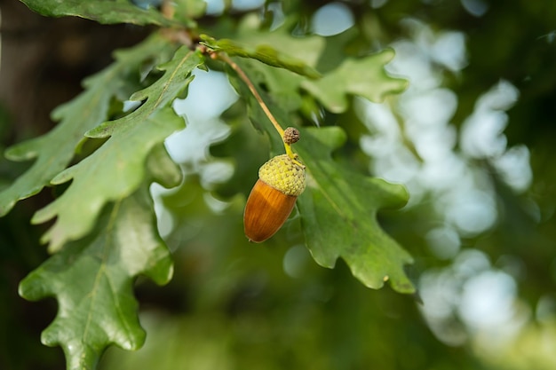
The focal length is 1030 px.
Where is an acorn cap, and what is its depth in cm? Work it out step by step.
Pixel: (283, 175)
Opposite edges: (263, 164), (305, 185)
Size in pixels = √((305 − 263)² + (185 − 164)²) = 47 px
Physical size ≈ 1.5 cm
Distance from the camera = focal length × physical size ÷ size in pixels = 1030 × 1.5 ÷ 47 = 32.9 cm
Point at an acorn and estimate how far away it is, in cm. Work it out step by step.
Pixel: (273, 197)
Opposite edges: (251, 240), (294, 154)
Size in pixels = √((294 − 251)² + (240 − 154)²) = 96 px
Physical size ≈ 3.0 cm
Distance from the camera = focal length × physical size ÷ size in pixels = 1030 × 3.0 ÷ 96 = 32.2 cm
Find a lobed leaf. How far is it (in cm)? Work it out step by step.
Pixel: (340, 205)
Opposite edges: (235, 81), (401, 292)
Size in pixels = √((401 − 235)² + (292 − 81)²) = 268 px
Physical size ≈ 8.9 cm
Distance from the camera = focal length × physical size ÷ size in pixels = 1030 × 8.9 ÷ 268 = 34.2 cm
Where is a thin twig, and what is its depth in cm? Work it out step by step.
Pixel: (253, 91)
Opposite edges: (220, 52), (286, 149)
Size in pixels = √((286 − 220)² + (149 − 52)²) = 117 px
Physical size ≈ 3.8 cm
Distance from the camera = focal length × physical size ÷ size in pixels = 1030 × 3.8 ÷ 117 = 33.5 cm
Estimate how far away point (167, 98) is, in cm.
29.0
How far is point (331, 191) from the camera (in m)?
0.343
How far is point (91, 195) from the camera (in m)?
0.276
